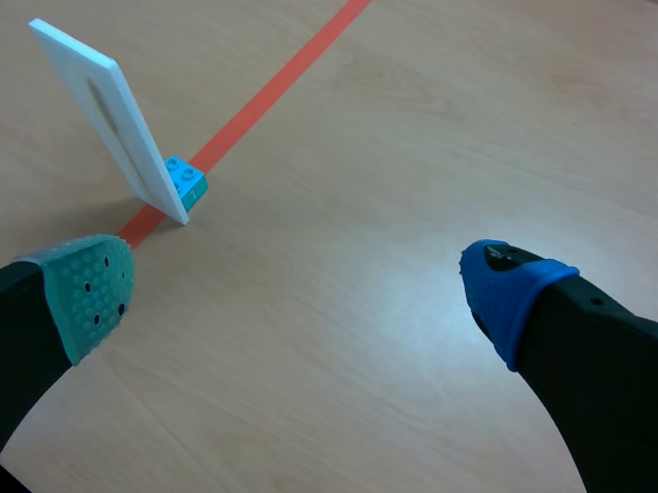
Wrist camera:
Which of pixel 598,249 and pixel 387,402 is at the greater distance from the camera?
pixel 598,249

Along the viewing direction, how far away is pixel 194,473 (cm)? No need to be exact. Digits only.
24

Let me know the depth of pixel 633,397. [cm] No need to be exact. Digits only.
6

